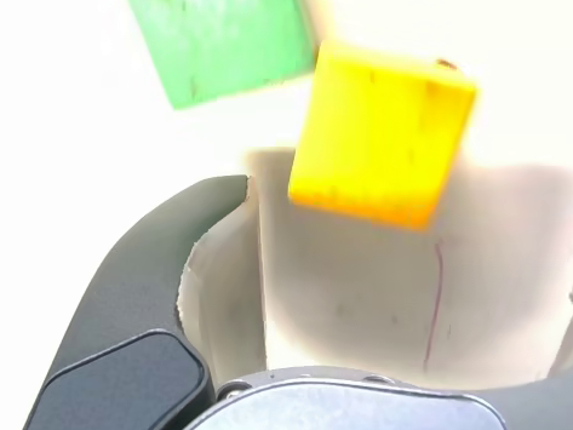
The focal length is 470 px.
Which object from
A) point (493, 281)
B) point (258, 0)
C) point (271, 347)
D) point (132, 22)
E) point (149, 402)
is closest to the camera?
point (149, 402)

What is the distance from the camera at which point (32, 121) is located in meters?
0.173

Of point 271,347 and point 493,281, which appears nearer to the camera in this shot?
point 493,281

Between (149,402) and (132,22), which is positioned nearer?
(149,402)

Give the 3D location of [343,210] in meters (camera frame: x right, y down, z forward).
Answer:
(0.016, -0.001, 0.134)

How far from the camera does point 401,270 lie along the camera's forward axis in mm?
184

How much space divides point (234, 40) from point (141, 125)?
0.200 feet

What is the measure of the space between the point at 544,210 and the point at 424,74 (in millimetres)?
81

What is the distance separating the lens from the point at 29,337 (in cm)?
21.7

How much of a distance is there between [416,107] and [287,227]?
7.5cm

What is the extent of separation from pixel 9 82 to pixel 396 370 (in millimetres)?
192

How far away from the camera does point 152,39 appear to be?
0.420ft

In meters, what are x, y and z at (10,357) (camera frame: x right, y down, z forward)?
(-0.138, 0.072, 0.224)

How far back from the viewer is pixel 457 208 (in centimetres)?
17.2

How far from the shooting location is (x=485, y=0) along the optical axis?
0.145 metres

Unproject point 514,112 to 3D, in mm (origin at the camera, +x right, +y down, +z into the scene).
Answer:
(73, -33, 158)

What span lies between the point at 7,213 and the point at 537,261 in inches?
8.24

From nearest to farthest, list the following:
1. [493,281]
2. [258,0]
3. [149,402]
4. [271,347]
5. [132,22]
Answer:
1. [149,402]
2. [258,0]
3. [132,22]
4. [493,281]
5. [271,347]

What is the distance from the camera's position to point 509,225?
173 millimetres

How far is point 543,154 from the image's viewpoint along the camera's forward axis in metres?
0.162

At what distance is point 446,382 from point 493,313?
39 mm

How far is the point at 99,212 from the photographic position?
18.6 centimetres

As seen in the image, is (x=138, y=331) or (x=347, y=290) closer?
(x=138, y=331)
